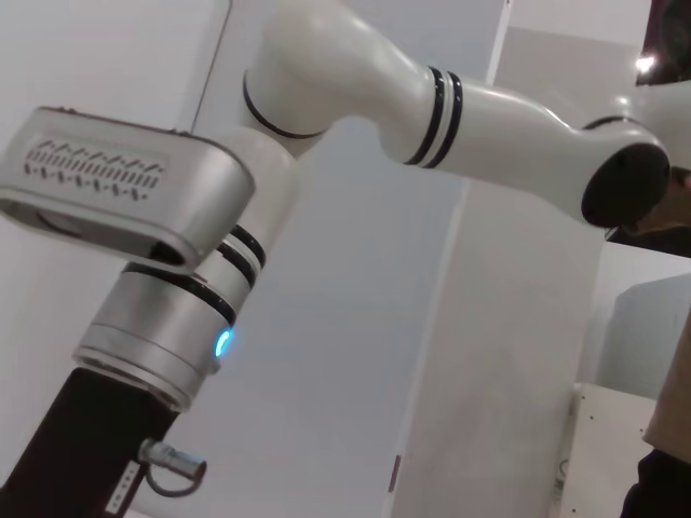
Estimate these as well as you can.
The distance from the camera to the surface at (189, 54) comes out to 87 centimeters.
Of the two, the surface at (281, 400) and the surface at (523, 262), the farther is the surface at (523, 262).
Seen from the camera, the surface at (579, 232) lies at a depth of 170 centimeters.
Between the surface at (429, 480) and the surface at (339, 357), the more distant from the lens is the surface at (429, 480).
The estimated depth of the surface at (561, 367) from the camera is 164 centimeters.
